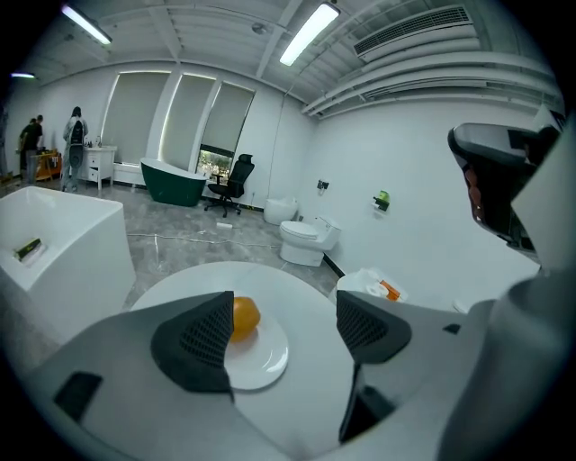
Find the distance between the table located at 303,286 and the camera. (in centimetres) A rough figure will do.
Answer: Roughly 40 cm.
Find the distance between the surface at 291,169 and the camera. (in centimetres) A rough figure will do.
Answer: Roughly 296 cm.
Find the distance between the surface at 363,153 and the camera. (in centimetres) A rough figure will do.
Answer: Roughly 161 cm.
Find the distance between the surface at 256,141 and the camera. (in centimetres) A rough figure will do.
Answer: Roughly 249 cm.
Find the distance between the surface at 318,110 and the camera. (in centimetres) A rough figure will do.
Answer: Roughly 219 cm.
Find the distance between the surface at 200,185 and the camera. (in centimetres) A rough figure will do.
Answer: Roughly 201 cm.
